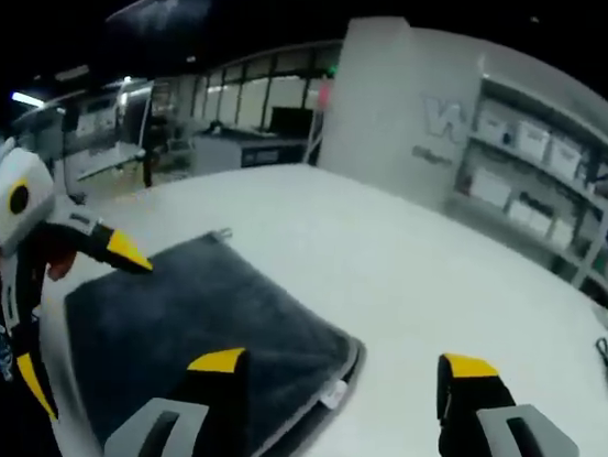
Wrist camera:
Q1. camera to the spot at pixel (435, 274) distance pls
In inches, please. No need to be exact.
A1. 17 inches from the camera.

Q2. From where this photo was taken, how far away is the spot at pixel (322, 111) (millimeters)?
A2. I'd say 2578 millimeters.

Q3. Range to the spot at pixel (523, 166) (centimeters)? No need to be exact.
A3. Its depth is about 149 centimeters.

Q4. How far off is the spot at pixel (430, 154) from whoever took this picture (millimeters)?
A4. The depth is 2169 millimeters.

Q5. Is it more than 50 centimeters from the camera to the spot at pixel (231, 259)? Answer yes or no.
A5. no

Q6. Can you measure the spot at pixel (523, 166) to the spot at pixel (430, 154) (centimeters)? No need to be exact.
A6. Somewhere around 106 centimeters.

